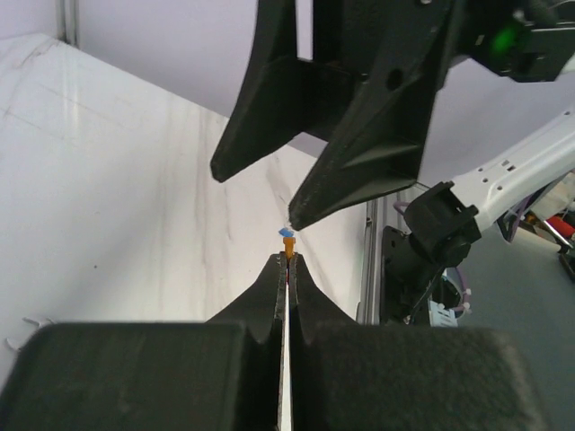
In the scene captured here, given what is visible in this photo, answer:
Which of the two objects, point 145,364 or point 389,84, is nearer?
point 145,364

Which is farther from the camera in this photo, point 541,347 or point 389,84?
point 541,347

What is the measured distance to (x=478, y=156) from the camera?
73.2cm

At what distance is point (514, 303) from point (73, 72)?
86.3cm

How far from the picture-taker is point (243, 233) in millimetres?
481

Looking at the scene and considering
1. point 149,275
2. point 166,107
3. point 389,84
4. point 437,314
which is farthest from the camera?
point 166,107

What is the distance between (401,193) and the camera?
71.6 cm

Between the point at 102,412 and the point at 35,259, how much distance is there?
399mm

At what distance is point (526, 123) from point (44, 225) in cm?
80.4

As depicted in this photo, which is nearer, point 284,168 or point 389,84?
point 389,84

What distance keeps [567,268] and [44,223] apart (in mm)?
918

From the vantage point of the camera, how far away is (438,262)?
457 millimetres

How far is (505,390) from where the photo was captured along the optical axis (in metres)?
0.031

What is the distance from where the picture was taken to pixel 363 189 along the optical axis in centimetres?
19.5

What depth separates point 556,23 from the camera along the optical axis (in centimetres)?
22.3

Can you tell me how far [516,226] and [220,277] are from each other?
64.2 cm

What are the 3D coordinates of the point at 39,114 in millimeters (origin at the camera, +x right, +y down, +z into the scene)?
(-362, -150, 508)

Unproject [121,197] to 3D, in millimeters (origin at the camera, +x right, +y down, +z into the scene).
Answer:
(-213, -26, 450)

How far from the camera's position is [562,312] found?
618mm

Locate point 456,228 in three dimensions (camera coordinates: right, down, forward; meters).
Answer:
(0.199, 0.013, 0.410)

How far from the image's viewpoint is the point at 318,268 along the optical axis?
0.481m

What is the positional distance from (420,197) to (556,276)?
0.474 m

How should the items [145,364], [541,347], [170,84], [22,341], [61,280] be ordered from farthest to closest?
[170,84], [541,347], [61,280], [22,341], [145,364]
